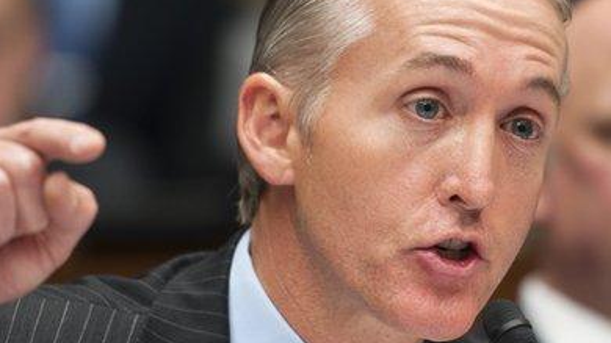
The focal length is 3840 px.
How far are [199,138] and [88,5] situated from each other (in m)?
0.88

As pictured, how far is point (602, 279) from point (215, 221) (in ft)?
7.50

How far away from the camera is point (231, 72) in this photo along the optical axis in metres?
11.9

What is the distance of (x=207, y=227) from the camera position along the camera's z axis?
937 cm

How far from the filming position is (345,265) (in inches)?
201

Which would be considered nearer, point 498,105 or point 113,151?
point 498,105

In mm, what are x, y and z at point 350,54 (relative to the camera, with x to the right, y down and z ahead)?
(60, -158, 5156)

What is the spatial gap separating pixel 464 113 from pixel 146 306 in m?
0.64

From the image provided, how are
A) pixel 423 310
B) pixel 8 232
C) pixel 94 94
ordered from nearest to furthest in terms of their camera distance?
pixel 8 232, pixel 423 310, pixel 94 94

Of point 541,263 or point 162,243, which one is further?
point 162,243

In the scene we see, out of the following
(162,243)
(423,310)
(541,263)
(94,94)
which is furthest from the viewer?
(94,94)

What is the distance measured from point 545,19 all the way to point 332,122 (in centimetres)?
36

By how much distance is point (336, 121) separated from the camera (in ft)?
16.8

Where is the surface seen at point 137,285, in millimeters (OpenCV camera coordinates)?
(-242, 164, 5511)

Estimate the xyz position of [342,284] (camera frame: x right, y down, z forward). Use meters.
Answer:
(0.05, 0.15, 5.19)

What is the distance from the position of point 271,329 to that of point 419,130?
0.44m

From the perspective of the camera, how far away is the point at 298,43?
17.4ft

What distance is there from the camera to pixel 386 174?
5.00m

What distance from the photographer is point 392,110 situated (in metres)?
5.04

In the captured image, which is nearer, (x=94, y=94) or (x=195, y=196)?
(x=195, y=196)

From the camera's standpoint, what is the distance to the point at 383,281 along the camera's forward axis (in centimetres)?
500

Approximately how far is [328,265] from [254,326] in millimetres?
175

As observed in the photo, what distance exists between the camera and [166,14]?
11.9m
